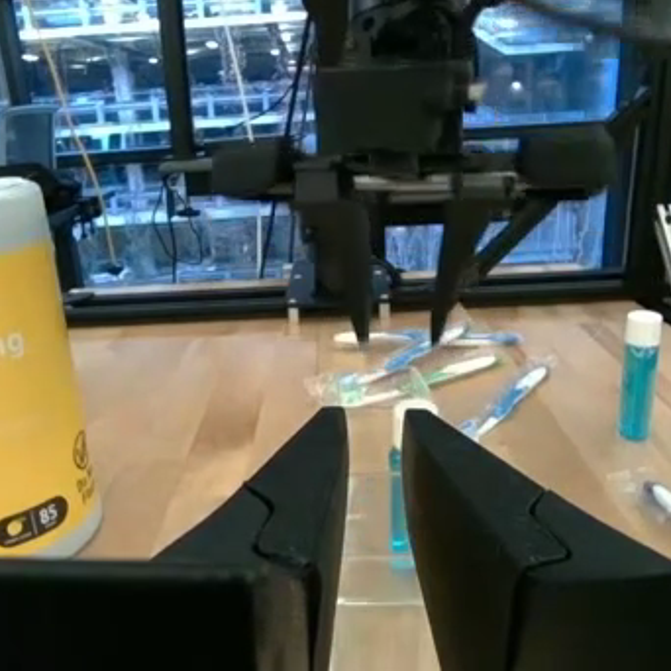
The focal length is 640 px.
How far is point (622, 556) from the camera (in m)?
0.06
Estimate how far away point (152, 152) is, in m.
3.34
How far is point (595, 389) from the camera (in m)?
0.54
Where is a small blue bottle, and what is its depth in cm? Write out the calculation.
Pixel: (644, 326)
Edges: (633, 440), (645, 311)
Apparent size = sqrt((645 - 633)^2 + (440 - 311)^2) = 130 px
True size ≈ 9.6 cm
Depth = focal length * true size / apparent size = 640 * 9.6 / 130 = 47.3 cm
